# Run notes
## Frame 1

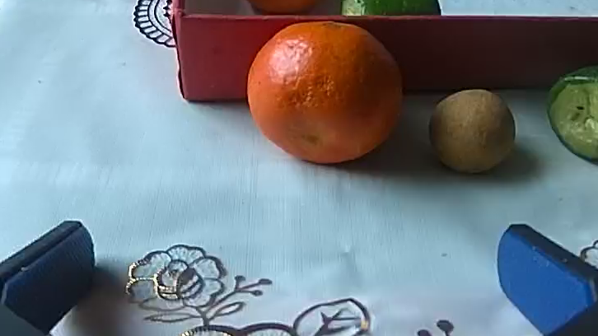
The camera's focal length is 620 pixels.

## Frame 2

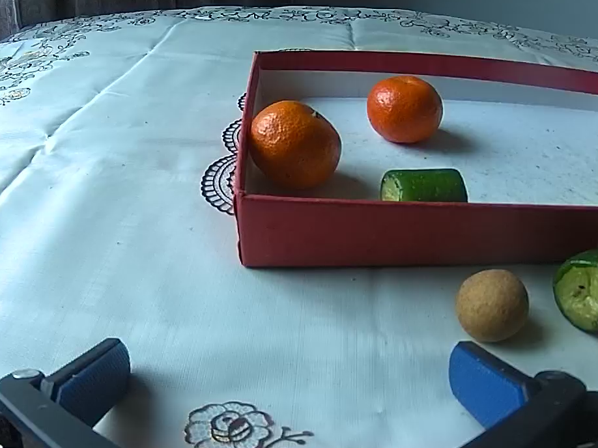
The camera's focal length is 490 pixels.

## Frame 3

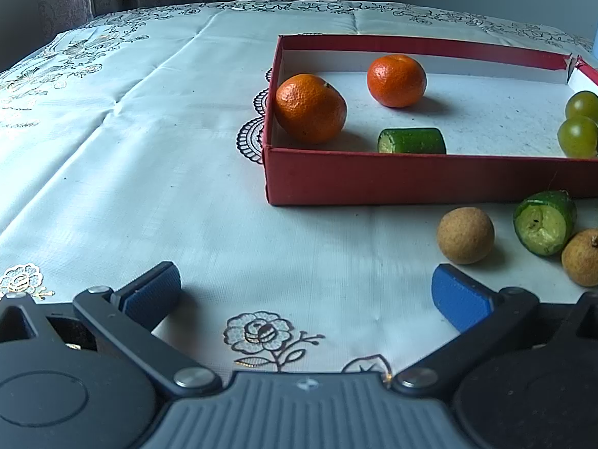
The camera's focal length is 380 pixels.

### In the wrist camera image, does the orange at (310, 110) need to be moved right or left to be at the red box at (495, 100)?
right

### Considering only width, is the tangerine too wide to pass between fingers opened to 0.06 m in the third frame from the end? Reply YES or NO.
NO

